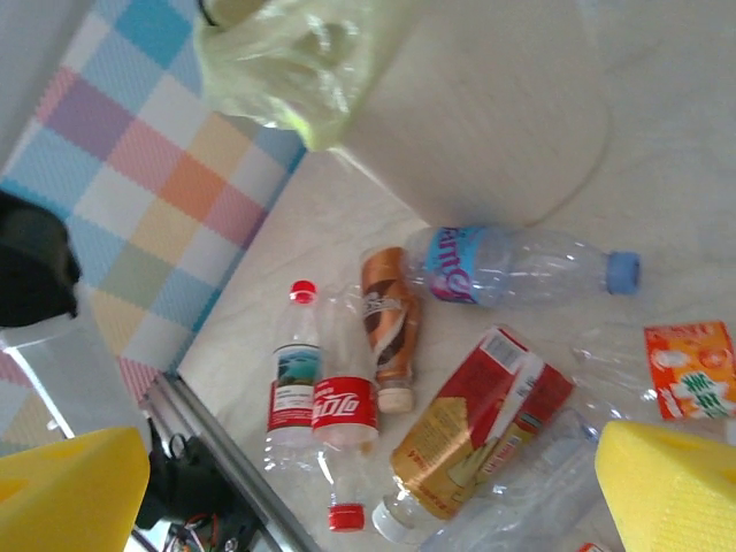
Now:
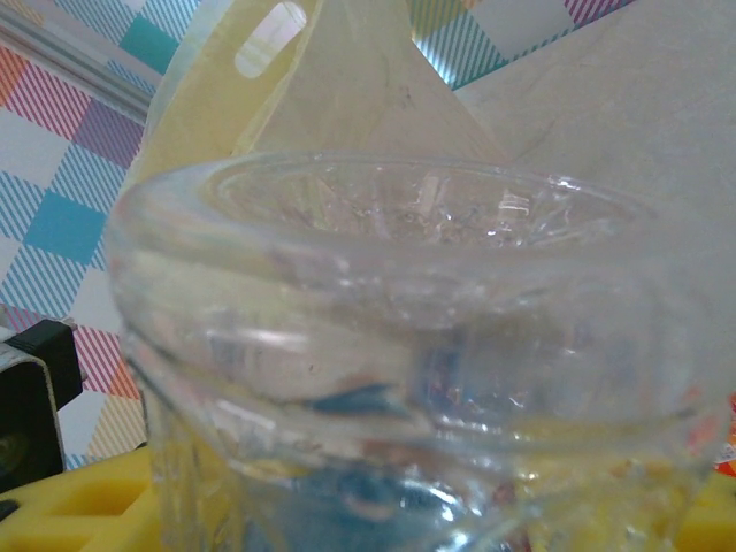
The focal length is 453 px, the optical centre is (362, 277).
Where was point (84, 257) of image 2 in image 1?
[164, 61]
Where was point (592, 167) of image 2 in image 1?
[682, 95]
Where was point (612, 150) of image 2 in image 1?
[711, 80]
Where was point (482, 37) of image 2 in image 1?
out of view
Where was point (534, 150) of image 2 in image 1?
[630, 65]
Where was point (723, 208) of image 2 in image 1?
out of view
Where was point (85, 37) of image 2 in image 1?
out of view
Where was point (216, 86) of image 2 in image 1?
out of view
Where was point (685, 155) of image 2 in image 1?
out of view
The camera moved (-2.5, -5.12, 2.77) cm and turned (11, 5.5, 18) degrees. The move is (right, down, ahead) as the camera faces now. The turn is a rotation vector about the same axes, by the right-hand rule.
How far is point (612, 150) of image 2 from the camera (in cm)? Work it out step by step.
Match in image 1: (711, 80)
Lens distortion: small
Corrected for the turn = (711, 80) rotated by (-11, -5.5, -18) degrees = (571, 106)
Disparity in y = 106 − 150 = -44 px
Pixels from centre = 106 − 277 = -171 px
Depth = (focal length × move down − pixels from centre × move ahead) ÷ disparity = (453 × (-5.12) − (-171) × 2.77) ÷ (-44) = (-2319.36 − (-473.67)) ÷ (-44) = -1845.69 ÷ (-44) = 41.9 cm
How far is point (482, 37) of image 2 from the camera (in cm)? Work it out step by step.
Match in image 1: out of view, so can't triangulate
Depth by eye ≈ 54.9 cm
